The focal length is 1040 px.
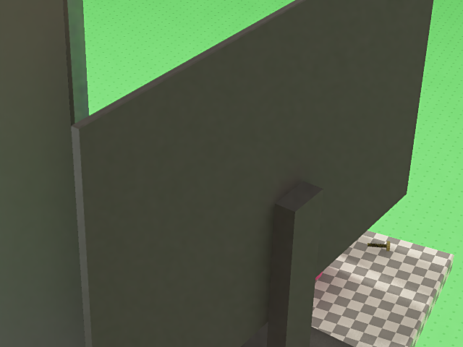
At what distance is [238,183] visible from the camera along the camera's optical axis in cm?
101.0

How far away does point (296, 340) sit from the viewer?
1.193 metres

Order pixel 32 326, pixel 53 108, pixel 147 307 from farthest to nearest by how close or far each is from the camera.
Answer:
pixel 32 326, pixel 147 307, pixel 53 108

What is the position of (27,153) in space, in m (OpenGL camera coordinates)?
(-0.177, 0.017, -0.906)

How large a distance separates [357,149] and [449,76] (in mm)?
2393

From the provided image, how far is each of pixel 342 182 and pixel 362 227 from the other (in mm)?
118

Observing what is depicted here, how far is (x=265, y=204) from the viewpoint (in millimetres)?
1073

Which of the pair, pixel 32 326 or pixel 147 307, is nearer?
pixel 147 307

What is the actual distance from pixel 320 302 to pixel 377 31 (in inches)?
16.07

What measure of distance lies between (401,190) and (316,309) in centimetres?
19.4

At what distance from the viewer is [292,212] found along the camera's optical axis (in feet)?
3.531

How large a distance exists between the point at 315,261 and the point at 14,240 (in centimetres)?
36.0

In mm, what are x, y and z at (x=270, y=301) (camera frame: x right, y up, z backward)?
(44, -142, -1155)

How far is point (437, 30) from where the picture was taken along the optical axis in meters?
3.833

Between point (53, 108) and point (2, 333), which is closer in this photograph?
point (53, 108)

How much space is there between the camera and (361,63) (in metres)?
1.147

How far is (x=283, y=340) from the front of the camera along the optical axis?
1170 mm

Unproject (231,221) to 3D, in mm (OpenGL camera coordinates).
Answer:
(0, -47, -1025)

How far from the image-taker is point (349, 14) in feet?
3.555

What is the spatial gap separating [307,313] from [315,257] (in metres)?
0.076

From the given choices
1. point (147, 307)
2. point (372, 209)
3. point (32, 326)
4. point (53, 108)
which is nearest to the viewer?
point (53, 108)

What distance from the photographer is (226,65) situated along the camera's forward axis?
919 mm
